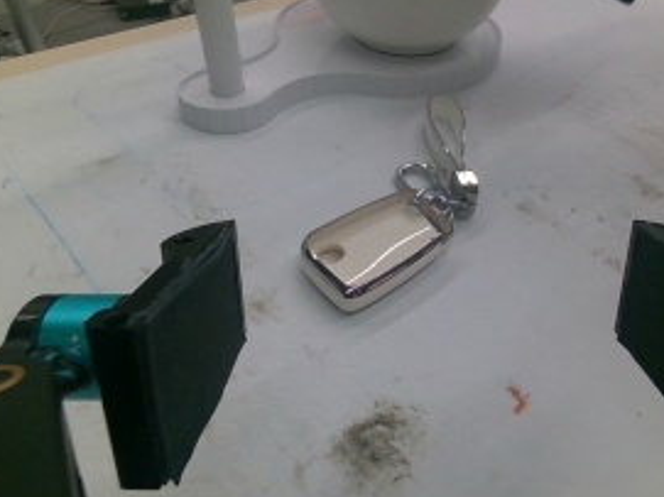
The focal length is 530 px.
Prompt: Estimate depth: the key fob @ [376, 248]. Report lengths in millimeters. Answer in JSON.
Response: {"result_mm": 232}

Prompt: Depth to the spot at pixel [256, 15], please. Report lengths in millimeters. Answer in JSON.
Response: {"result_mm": 423}

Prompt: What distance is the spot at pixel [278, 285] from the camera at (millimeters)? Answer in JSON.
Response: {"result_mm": 234}

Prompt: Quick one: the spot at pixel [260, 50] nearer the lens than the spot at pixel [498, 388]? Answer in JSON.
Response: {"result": false}

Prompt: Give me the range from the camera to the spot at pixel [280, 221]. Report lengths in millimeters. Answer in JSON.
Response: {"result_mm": 264}

